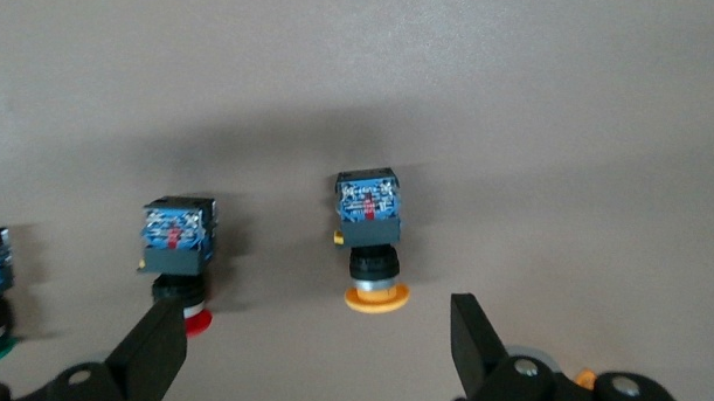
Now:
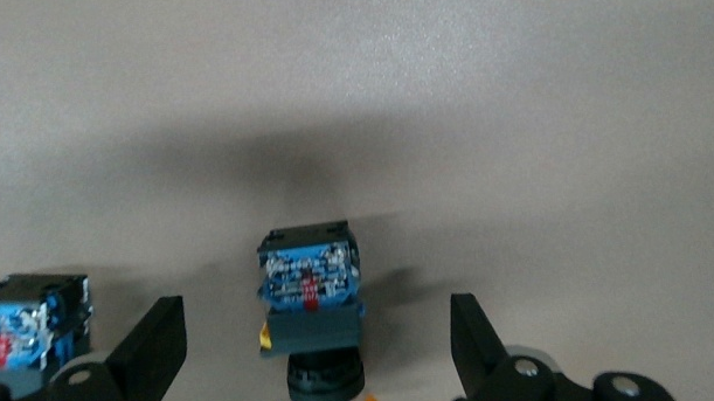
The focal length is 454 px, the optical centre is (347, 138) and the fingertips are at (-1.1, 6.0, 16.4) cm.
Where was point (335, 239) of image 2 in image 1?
[386, 175]
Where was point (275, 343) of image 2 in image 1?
[345, 240]
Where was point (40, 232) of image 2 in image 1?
[185, 168]
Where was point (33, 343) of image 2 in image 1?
[193, 234]
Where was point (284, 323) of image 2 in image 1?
[351, 227]
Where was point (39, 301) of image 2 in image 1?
[195, 209]
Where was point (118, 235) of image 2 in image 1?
[235, 173]
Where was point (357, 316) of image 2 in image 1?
[398, 225]
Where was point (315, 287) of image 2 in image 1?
[373, 204]
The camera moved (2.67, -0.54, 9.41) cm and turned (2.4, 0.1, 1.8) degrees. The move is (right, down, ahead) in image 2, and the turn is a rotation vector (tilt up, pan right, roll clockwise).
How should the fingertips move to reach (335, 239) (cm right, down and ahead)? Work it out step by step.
Same point in image 1: (386, 175)
Lens distortion: small
Without the rotation = (386, 175) rotated by (-2.4, -0.1, -1.8) degrees = (387, 193)
Disparity in x = 387 - 335 = 52 px
Pixels from centre = 387 - 347 = 40 px
Depth = (focal length · move right - pixels from centre · move ahead) / disparity = (454 · 2.67 - 40 · 9.41) / 52 = (1212.18 - 376.4) / 52 = 835.78 / 52 = 16.1 cm
Right of the camera = (x - centre x) · depth / focal length = (335 - 347) · 16.1 / 454 = -0.4 cm
Down from the camera = (y - centre y) · depth / focal length = (239 - 138) · 16.1 / 454 = 3.6 cm
From the fingertips = (right, down, depth) - fingertips = (-0.4, 3.6, 16.1) - (-1.1, 6.0, 16.4) = (0.7, -2.4, -0.3) cm
Between the fingers? no
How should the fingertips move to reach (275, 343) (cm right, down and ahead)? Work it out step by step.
Same point in image 1: (345, 240)
Lens distortion: small
Without the rotation = (345, 240) rotated by (-2.4, -0.1, -1.8) degrees = (348, 260)
Disparity in y = 260 - 343 = -83 px
Pixels from centre = 260 - 138 = 122 px
Depth = (focal length · move down - pixels from centre · move ahead) / disparity = (454 · (-0.54) - 122 · 9.41) / (-83) = (-245.16 - 1148.02) / (-83) = -1393.18 / (-83) = 16.8 cm
Right of the camera = (x - centre x) · depth / focal length = (275 - 347) · 16.8 / 454 = -2.7 cm
Down from the camera = (y - centre y) · depth / focal length = (343 - 138) · 16.8 / 454 = 7.6 cm
From the fingertips = (right, down, depth) - fingertips = (-2.7, 7.6, 16.8) - (-1.1, 6.0, 16.4) = (-1.6, 1.6, 0.4) cm
Between the fingers? maybe
